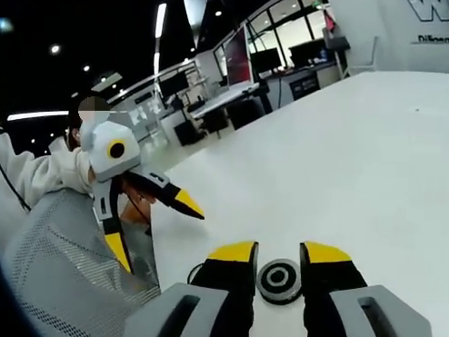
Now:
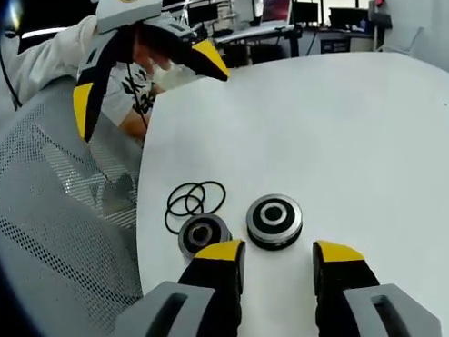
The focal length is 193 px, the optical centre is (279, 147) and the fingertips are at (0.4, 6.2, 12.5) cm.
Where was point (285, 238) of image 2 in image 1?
[289, 296]
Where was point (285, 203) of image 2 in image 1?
[287, 266]
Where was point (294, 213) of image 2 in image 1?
[295, 273]
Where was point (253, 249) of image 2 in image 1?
[263, 302]
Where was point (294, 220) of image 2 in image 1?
[296, 279]
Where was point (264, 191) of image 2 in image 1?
[268, 254]
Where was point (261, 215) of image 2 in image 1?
[267, 280]
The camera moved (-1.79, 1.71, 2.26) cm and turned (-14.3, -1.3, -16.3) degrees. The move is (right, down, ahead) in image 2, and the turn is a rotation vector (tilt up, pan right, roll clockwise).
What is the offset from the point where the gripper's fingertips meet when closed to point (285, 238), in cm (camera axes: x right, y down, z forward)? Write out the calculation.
Same point in image 1: (289, 296)
Lens distortion: too large to triangulate
Depth by eye ≈ 12.2 cm
Right of the camera ≈ 0.4 cm
Down from the camera ≈ 6.2 cm
Offset = (right, down, depth) − fingertips = (0.4, 6.2, 12.2) − (0.4, 6.2, 12.5) = (0.0, 0.0, -0.3) cm
Is that point where the fingertips would close? yes
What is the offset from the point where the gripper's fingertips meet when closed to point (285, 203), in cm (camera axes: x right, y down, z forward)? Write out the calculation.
Same point in image 1: (287, 266)
Lens distortion: too large to triangulate
Depth by eye ≈ 14.2 cm
Right of the camera = (x − centre x) × depth / focal length = (285 − 279) × 14.2 / 193 = 0.4 cm
Down from the camera = (y − centre y) × depth / focal length = (203 − 147) × 14.2 / 193 = 4.1 cm
Offset = (right, down, depth) − fingertips = (0.4, 4.1, 14.2) − (0.4, 6.2, 12.5) = (0.0, -2.1, 1.7) cm
Is that point where the fingertips would close? no
